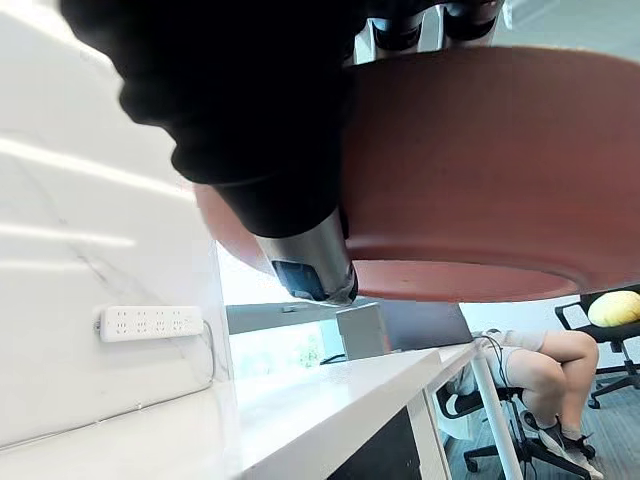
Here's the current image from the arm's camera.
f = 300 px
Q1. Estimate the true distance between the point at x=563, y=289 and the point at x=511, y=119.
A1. 15.3 cm

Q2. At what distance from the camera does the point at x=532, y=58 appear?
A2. 6.3 cm

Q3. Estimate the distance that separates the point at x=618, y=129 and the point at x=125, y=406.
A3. 80.3 cm

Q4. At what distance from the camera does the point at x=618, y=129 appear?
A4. 6.5 cm

